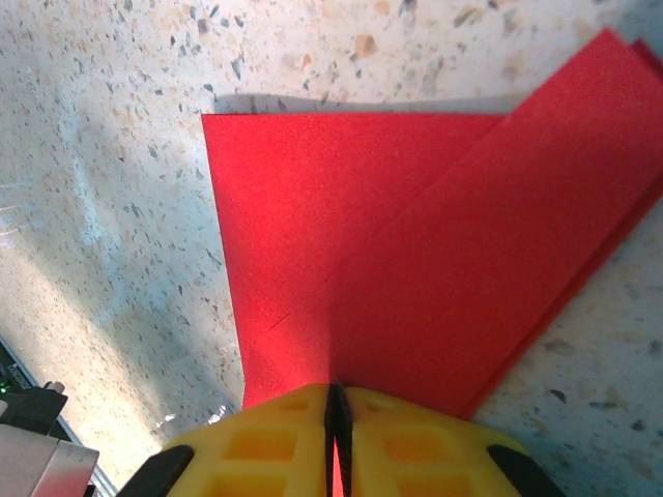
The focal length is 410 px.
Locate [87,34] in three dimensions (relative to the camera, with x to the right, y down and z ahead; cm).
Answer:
(-6.9, -6.1, 11.3)

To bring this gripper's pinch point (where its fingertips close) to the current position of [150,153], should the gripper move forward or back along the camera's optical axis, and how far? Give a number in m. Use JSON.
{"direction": "forward", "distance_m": 0.019}

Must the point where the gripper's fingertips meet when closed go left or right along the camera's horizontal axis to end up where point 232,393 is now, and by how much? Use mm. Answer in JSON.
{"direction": "left", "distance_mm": 33}

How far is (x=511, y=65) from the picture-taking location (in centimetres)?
5.0

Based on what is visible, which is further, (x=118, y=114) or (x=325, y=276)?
(x=118, y=114)

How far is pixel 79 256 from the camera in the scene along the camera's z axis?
18.0cm

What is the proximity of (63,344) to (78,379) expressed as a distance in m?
0.026

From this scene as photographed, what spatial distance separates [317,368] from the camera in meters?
0.092

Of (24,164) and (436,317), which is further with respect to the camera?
(24,164)

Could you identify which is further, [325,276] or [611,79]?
[325,276]

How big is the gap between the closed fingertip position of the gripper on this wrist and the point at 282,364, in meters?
0.017

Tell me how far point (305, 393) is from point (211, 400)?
7.1cm

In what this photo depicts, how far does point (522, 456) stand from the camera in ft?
0.194

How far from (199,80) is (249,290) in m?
0.049

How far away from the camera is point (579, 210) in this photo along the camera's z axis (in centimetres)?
5.0

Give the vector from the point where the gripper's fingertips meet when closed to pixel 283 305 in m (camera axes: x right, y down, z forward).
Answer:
(-0.013, -0.022, 0.000)

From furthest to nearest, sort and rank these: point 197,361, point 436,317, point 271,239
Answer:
point 197,361, point 271,239, point 436,317

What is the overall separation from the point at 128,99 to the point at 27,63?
0.071 meters

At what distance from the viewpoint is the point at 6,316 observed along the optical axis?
359 millimetres

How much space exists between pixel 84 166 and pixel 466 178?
0.456 feet

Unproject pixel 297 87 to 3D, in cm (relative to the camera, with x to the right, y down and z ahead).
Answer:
(-0.6, -3.0, 7.2)

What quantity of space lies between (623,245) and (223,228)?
0.080 metres

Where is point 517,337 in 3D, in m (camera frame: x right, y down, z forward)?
(0.028, 0.013, 0.060)

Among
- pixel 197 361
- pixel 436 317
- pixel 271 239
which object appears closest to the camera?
pixel 436 317

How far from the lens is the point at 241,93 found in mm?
82

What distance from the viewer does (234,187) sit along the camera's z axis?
0.091 meters

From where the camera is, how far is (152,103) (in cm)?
10.3
